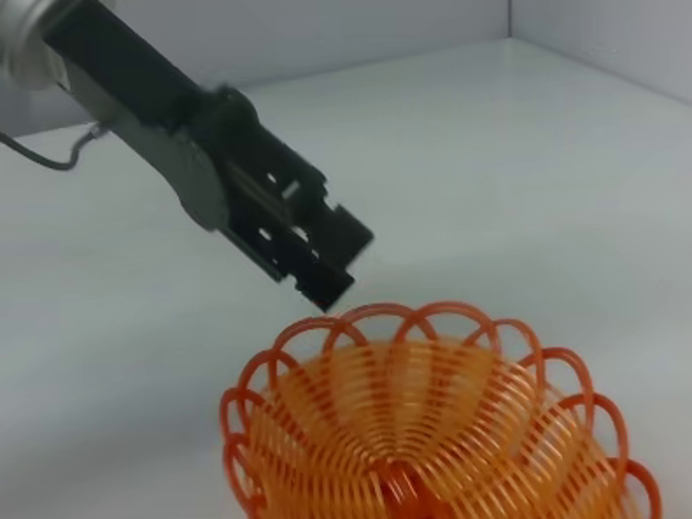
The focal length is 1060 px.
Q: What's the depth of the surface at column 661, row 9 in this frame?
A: 69.9 cm
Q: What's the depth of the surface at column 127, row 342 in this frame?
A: 48.6 cm
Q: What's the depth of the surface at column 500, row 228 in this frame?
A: 56.3 cm
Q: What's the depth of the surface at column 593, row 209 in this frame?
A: 57.2 cm
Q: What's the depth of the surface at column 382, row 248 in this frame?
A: 55.4 cm
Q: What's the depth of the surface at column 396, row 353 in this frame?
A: 39.6 cm
